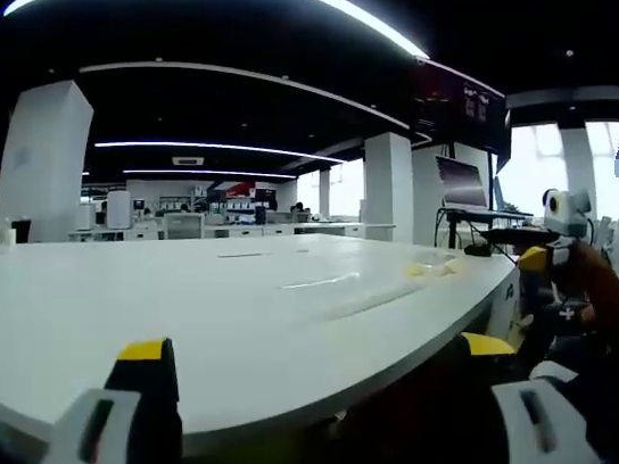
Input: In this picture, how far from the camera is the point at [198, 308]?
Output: 26.8 cm
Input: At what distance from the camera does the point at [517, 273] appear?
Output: 45.6 cm
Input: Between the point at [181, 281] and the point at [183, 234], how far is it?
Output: 218.3 cm
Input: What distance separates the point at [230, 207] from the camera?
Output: 567.7 cm
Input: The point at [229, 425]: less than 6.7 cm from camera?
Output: no
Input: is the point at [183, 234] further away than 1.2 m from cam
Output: yes
